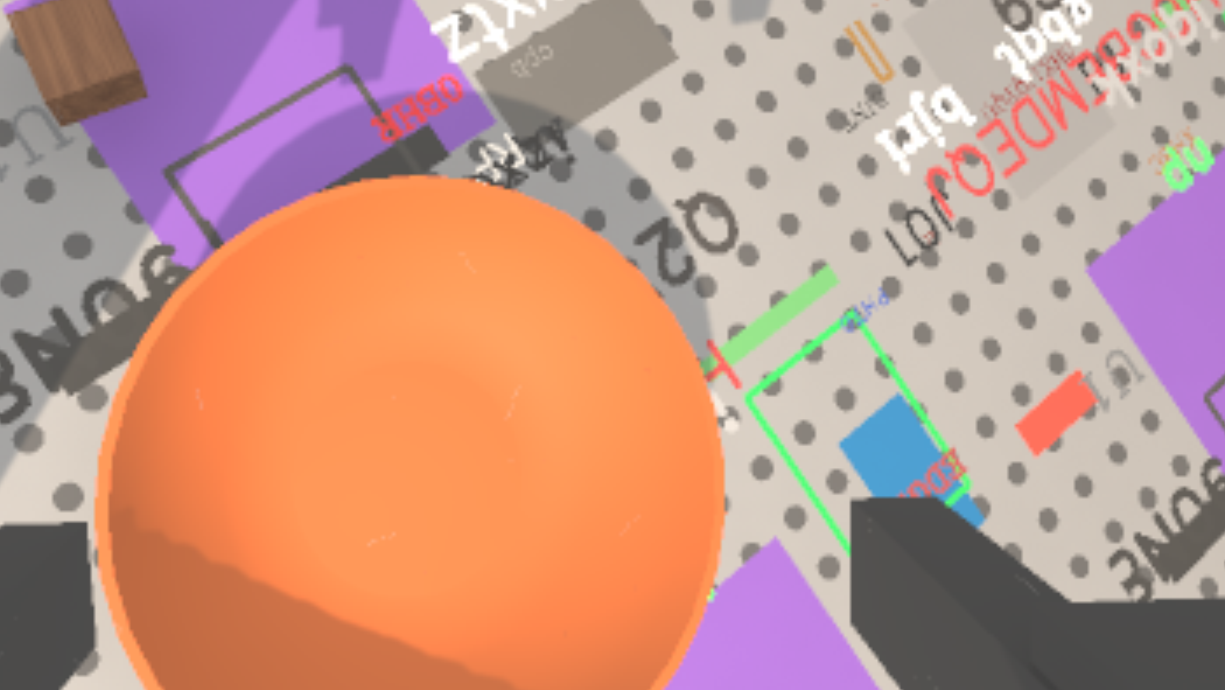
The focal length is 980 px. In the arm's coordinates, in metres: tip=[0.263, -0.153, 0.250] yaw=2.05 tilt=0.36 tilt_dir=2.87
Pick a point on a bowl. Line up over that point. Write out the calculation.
Bowl: pixel (411, 502)
Going straight down, the gripper lands at: (356, 486)
Offset right in the image ≈ 0.015 m
Offset up in the image ≈ -0.006 m
Image right, in the arm's axes = (cos(yaw), sin(yaw)) = (cos(2.05), sin(2.05)) = (-0.461, 0.887)
Image up, in the arm's axes = (-sin(yaw), cos(yaw)) = (-0.887, -0.461)
Move = offset right × image right + offset up × image up = 0.015 × (-0.461, 0.887) + (-0.006) × (-0.887, -0.461) = (-0.002, 0.016) m
Goal = tip + move = (0.263, -0.153) + (-0.002, 0.016) = (0.261, -0.137) m
Distance to move = √((-0.002)² + 0.016²) = 0.016 m
Lined up to begin with (within 0.02 m)? 0.016 < 0.02, so yes
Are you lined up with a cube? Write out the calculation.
Cube: pixel (78, 54)
Going straight down, the gripper lands at: (356, 486)
Offset right in the image ≈ -0.074 m
Offset up in the image ≈ 0.117 m
Image right, in the arm's axes = (cos(yaw), sin(yaw)) = (cos(2.05), sin(2.05)) = (-0.461, 0.887)
Image up, in the arm's axes = (-sin(yaw), cos(yaw)) = (-0.887, -0.461)
Move = offset right × image right + offset up × image up = -0.074 × (-0.461, 0.887) + 0.117 × (-0.887, -0.461) = (-0.070, -0.120) m
Goal = tip + move = (0.263, -0.153) + (-0.070, -0.120) = (0.193, -0.273) m
Distance to move = √((-0.070)² + (-0.120)²) = 0.139 m
Lined up (within 0.02 m)? 0.139 ≥ 0.02, so no
